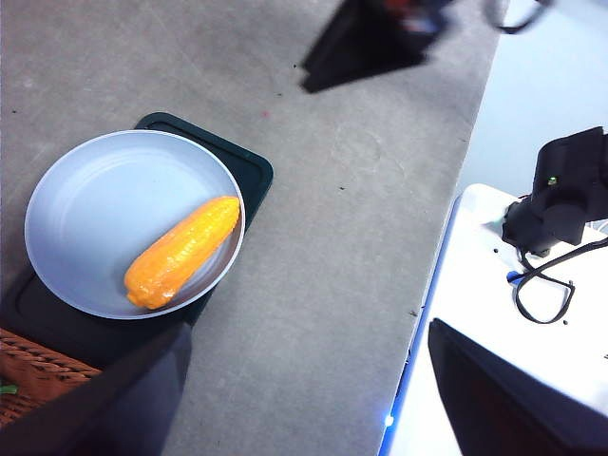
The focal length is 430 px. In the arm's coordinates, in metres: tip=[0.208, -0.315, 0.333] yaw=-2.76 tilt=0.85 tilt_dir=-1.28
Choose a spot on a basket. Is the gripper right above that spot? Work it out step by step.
Basket: at (43, 372)
Spot straight below the gripper: (278, 420)
Gap right in the image ~ -0.185 m
Gap up in the image ~ 0.028 m
Image right, in the arm's axes = (cos(yaw), sin(yaw)) = (cos(-2.76), sin(-2.76)) = (-0.928, -0.372)
Image up, in the arm's axes = (-sin(yaw), cos(yaw)) = (0.372, -0.928)
Move = gap right * image right + gap up * image up = -0.185 * (-0.928, -0.372) + 0.028 * (0.372, -0.928) = (0.182, 0.043) m
Target = tip + move = (0.208, -0.315) + (0.182, 0.043) = (0.390, -0.272) m
Distance to move = sqrt(0.182**2 + 0.043**2) = 0.187 m
Lined up (within 0.02 m)? 0.187 >= 0.02, so no
